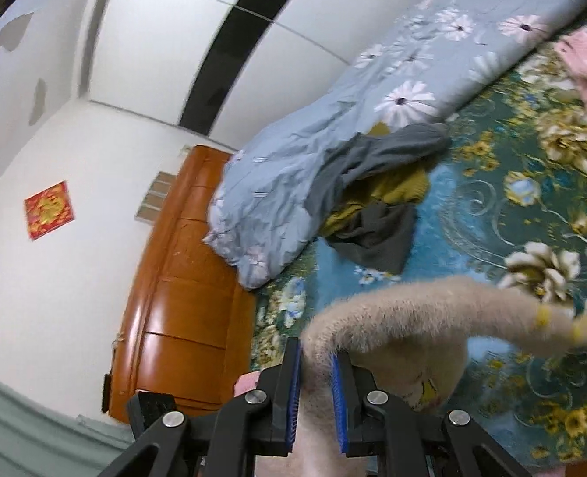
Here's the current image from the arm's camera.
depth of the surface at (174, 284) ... 117.5 centimetres
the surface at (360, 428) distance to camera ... 6.4 centimetres
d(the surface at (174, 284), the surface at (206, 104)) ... 143.0 centimetres
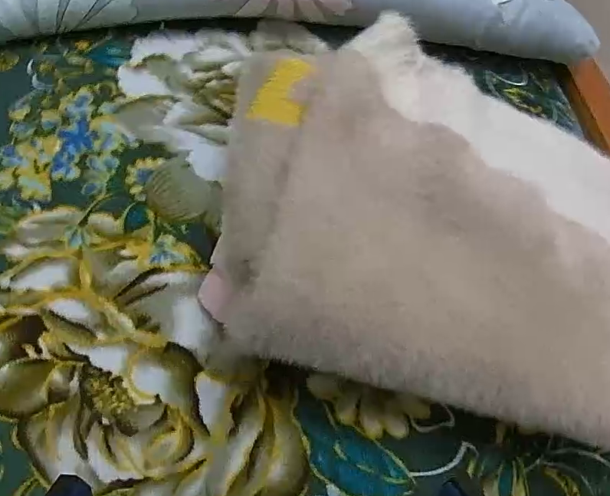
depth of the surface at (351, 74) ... 24.3 centimetres
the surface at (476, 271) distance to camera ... 22.5 centimetres
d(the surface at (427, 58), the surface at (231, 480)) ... 29.3 centimetres
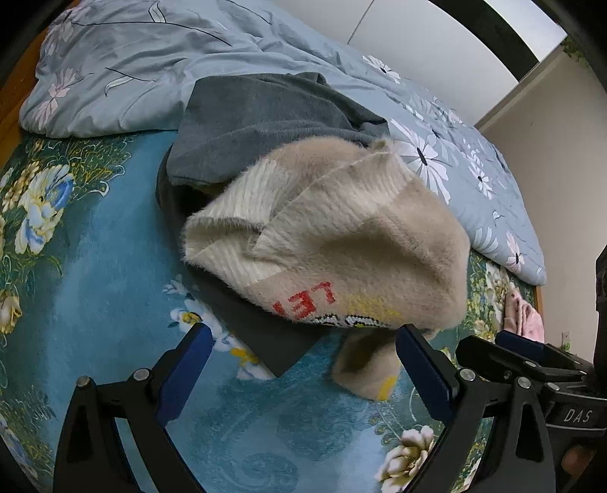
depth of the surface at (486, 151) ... 82.5 centimetres
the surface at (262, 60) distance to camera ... 38.3 centimetres
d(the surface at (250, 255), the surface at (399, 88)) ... 88.5 centimetres
